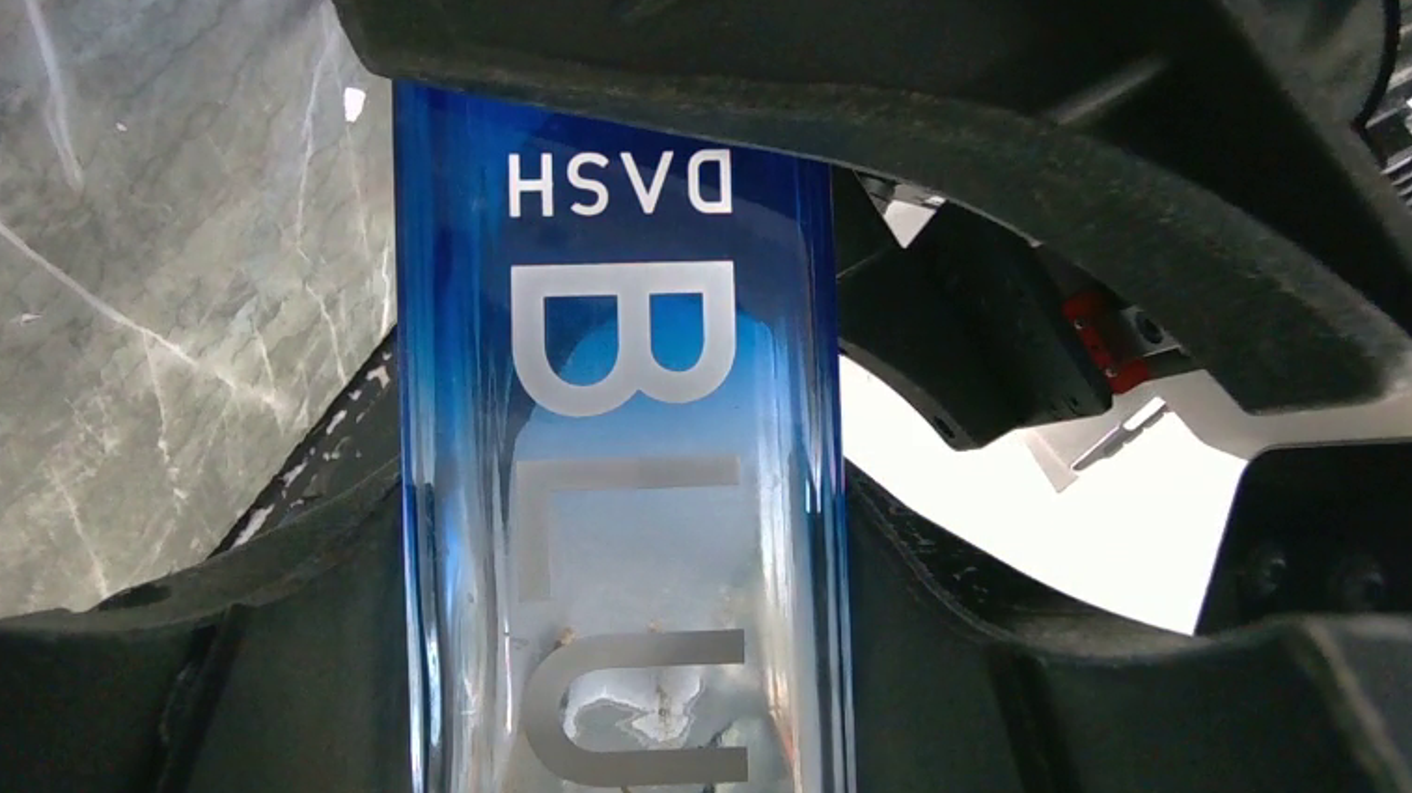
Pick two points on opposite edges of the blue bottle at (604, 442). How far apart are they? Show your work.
True size ≈ 5.6 cm
Edge pixels: (407, 449), (836, 435)
Size in pixels = √((836 − 407)² + (449 − 435)²) = 429 px
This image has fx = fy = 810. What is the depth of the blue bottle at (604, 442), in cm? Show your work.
Depth = focal length × true size / size in pixels = 810 × 5.6 / 429 = 10.6 cm
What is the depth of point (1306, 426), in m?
0.137
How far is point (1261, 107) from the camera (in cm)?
7.5
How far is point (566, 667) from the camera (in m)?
0.103
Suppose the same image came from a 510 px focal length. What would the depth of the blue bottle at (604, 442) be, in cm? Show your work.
Depth = focal length × true size / size in pixels = 510 × 5.6 / 429 = 6.7 cm
